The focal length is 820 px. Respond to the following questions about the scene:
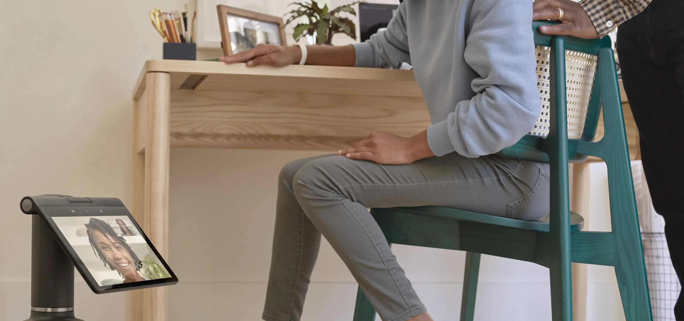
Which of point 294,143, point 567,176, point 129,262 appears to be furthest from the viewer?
point 294,143

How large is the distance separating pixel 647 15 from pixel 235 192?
3.75ft

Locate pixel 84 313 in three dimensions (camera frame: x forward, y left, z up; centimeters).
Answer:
(212, 68, -41)

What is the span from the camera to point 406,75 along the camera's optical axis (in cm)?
167

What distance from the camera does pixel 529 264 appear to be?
243 cm

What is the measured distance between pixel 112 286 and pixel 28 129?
1232 mm

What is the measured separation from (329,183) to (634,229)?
19.6 inches

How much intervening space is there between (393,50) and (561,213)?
0.59 metres

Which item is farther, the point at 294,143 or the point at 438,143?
the point at 294,143

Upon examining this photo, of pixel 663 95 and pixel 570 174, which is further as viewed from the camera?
pixel 570 174

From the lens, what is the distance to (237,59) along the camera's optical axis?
5.18ft

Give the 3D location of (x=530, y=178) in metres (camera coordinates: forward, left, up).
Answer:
(1.40, -0.31, -0.03)

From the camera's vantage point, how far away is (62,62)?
2123 mm

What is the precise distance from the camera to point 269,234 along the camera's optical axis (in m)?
2.24

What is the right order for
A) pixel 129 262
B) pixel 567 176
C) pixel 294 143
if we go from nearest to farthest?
pixel 129 262, pixel 567 176, pixel 294 143

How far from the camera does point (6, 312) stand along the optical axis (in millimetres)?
2083

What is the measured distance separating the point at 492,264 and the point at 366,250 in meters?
1.07

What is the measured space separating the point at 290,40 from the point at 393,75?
66cm

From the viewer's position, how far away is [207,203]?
220cm

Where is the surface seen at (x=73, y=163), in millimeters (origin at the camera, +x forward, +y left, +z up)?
(2129, 712, -8)

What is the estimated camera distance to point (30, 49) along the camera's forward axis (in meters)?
2.11

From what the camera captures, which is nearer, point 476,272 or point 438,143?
point 438,143

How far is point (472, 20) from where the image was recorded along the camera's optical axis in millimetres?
1368
